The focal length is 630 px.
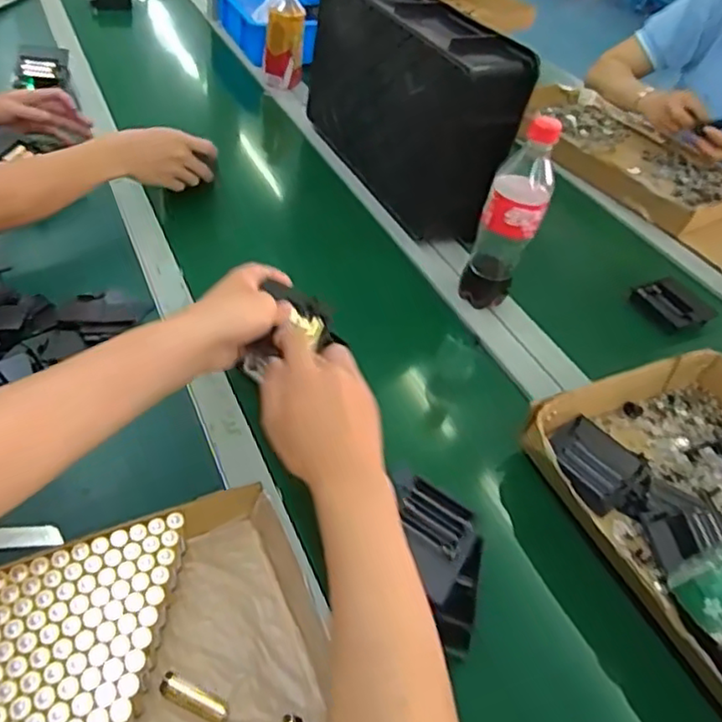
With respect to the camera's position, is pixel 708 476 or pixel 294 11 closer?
pixel 708 476

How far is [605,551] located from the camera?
0.57 m

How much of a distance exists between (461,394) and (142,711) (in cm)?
60.6

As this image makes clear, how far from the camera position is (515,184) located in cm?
73.0

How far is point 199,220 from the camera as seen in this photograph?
1.58 meters

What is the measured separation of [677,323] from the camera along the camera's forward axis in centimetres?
87.1

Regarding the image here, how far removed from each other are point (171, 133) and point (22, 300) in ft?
0.94

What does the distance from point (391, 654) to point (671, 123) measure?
109.3 centimetres

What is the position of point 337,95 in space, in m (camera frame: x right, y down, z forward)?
(-0.040, -0.423, 0.963)

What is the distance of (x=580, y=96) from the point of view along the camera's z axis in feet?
4.29

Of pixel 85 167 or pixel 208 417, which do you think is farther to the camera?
pixel 85 167

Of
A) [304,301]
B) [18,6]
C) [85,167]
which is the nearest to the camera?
[304,301]

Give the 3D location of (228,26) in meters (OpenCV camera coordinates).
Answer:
(-0.292, -0.735, 1.288)

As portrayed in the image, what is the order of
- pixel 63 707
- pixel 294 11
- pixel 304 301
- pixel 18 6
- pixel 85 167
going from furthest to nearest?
pixel 18 6
pixel 294 11
pixel 85 167
pixel 304 301
pixel 63 707

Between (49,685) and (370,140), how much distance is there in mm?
739

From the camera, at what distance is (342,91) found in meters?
0.95

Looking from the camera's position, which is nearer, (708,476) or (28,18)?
(708,476)

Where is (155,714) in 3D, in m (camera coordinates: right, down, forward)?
(-0.144, 0.239, 0.457)

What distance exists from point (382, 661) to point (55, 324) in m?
0.47

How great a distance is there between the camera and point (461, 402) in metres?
0.95

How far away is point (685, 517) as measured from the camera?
60.9 centimetres

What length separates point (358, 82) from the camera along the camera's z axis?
90.8 cm

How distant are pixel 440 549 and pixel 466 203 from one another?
0.46 metres
